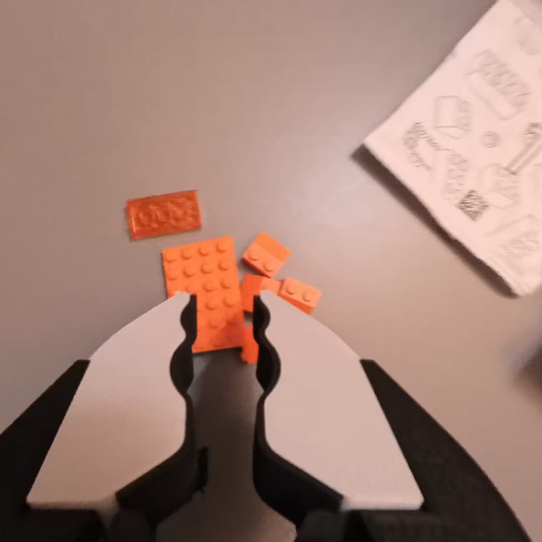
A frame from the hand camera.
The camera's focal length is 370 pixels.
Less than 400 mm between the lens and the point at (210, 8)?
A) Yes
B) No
A) Yes
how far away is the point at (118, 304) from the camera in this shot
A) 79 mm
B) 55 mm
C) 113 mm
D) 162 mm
D) 162 mm
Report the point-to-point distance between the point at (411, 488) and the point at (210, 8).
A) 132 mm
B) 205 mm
B) 205 mm
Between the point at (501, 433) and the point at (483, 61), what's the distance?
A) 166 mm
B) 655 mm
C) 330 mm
A) 166 mm
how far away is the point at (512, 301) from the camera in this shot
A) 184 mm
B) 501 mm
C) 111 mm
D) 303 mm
A) 184 mm
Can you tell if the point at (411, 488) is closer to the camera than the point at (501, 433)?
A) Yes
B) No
A) Yes
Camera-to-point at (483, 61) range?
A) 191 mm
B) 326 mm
A) 191 mm
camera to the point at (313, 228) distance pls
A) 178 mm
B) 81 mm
A) 178 mm
